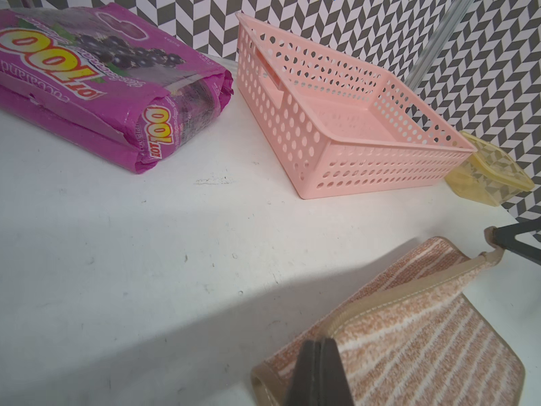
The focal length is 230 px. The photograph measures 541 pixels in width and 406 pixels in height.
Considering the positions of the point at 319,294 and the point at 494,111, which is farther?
the point at 494,111

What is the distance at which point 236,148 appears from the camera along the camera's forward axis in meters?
0.273

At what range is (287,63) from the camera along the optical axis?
0.382 metres

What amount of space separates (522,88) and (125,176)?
0.790m

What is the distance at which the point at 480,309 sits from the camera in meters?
0.232

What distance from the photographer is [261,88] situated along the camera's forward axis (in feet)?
0.992

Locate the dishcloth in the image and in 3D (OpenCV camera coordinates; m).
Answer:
(417, 347), at (0.116, 0.107, 0.164)

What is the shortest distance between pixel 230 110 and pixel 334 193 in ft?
0.584

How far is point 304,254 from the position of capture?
0.206 metres

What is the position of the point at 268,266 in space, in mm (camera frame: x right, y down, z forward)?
(0, 49, 188)

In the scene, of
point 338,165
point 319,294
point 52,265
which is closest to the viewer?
point 52,265

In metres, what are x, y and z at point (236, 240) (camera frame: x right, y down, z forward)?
(-0.027, 0.030, 0.195)

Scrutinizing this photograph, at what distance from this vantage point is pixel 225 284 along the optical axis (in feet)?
0.555

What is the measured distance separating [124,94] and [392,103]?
48.7 centimetres

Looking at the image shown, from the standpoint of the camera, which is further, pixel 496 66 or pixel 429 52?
pixel 429 52

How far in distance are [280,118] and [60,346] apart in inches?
9.56

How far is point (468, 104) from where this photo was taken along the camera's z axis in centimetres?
57.1

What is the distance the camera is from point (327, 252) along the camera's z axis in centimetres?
21.5
